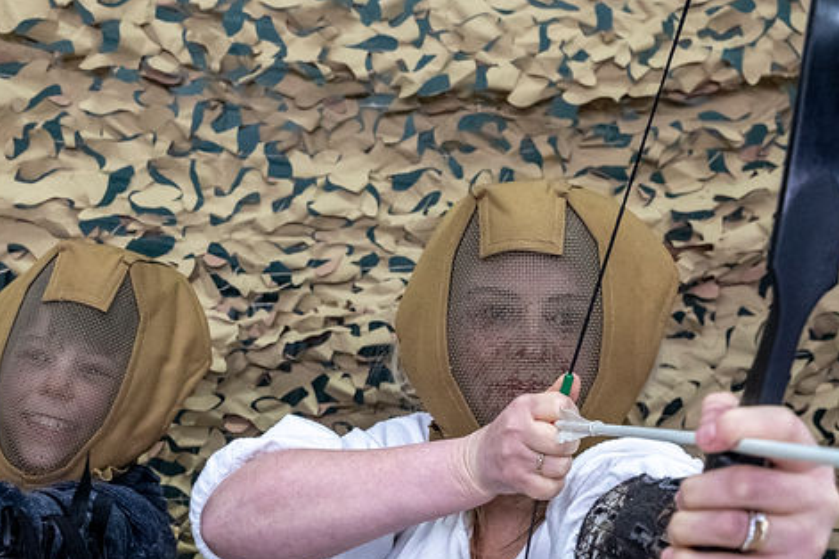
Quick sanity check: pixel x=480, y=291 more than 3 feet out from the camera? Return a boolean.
True
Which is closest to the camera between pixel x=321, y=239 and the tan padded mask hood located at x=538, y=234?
tan padded mask hood located at x=538, y=234
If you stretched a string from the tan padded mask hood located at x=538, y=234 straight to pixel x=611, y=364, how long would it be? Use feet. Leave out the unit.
0.5
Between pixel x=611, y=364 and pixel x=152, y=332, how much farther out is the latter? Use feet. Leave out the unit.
0.9
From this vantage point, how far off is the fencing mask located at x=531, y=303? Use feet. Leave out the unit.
5.9
